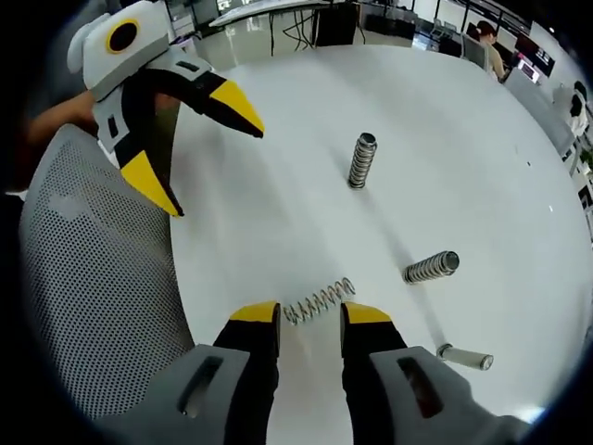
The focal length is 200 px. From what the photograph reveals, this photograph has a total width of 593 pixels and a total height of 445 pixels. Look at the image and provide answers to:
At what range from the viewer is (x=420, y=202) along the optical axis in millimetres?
158

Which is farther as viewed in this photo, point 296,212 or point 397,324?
point 296,212

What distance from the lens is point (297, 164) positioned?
0.603 feet

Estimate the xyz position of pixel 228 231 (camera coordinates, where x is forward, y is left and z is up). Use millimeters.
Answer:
(161, 66, -11)

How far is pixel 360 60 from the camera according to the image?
0.298 meters

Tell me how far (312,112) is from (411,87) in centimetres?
20.6

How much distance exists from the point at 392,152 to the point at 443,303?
15.5cm

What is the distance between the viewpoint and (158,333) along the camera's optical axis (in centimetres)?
11.9

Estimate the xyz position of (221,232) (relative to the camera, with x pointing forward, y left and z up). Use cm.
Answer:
(16.0, 7.2, -1.2)

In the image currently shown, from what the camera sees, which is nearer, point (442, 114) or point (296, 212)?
point (296, 212)

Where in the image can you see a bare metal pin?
(465, 356)

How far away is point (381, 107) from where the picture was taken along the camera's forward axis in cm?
21.9

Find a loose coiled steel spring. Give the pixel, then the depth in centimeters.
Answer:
(321, 302), 13.2 centimeters

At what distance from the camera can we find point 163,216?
0.590ft

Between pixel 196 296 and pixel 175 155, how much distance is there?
0.186 meters

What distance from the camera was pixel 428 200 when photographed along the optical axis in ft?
0.520

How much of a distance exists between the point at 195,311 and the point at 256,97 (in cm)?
28.2

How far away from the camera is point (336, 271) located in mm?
141

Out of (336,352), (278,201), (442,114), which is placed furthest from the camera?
(442,114)
